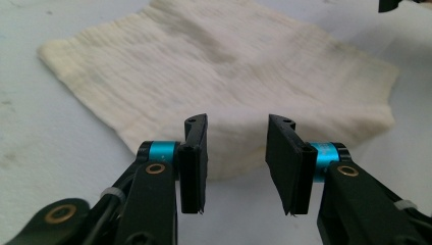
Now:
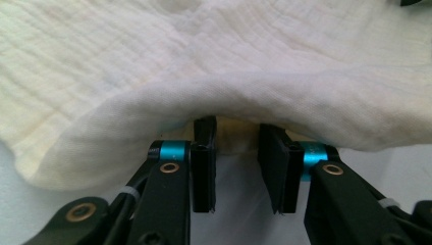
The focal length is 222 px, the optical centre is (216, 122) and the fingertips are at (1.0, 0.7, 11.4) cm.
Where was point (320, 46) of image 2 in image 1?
[313, 94]
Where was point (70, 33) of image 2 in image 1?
[149, 69]
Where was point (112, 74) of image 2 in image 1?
[178, 97]
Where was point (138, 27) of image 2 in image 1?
[193, 69]
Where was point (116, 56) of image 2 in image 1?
[179, 86]
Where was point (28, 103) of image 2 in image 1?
[126, 109]
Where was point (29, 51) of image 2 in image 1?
[123, 78]
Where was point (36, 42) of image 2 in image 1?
[127, 73]
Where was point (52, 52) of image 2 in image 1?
[138, 80]
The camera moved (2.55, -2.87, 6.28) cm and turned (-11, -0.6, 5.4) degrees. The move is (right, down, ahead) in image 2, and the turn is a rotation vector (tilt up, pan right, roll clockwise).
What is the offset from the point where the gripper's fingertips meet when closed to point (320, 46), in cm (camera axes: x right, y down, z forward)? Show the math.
Same point in image 1: (313, 94)
Lens distortion: small
Without the rotation = (313, 94) rotated by (11, 0.6, -5.4) degrees = (315, 39)
Shift in y = 39 - 46 = -7 px, too small to triangulate
Depth ≈ 15.1 cm
Right of the camera = (x - centre x) * depth / focal length = (320 - 216) * 15.1 / 222 = 7.1 cm
Down from the camera = (y - centre y) * depth / focal length = (46 - 122) * 15.1 / 222 = -5.2 cm
From the fingertips = (right, down, depth) - fingertips = (7.1, -5.2, 15.1) - (1.0, 0.7, 11.4) = (6.1, -5.9, 3.7) cm
Would the fingertips close on that exact spot? no
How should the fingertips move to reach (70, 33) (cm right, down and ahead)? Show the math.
Same point in image 1: (149, 69)
Lens distortion: small
Without the rotation = (149, 69) rotated by (11, 0.6, -5.4) degrees = (140, 29)
Shift in x = 140 - 70 = 70 px
Pixels from centre = 140 - 216 = -76 px
Depth = (focal length * move right - pixels from centre * move ahead) / shift = (222 * 2.55 - (-76) * 6.28) / 70 = (566.1 - (-477.28)) / 70 = 1043.38 / 70 = 14.9 cm
Right of the camera ≈ -9.9 cm
Down from the camera ≈ -6.1 cm
From the fingertips = (right, down, depth) - fingertips = (-9.9, -6.1, 14.9) - (1.0, 0.7, 11.4) = (-10.9, -6.8, 3.5) cm
Would the fingertips close on that exact spot? no
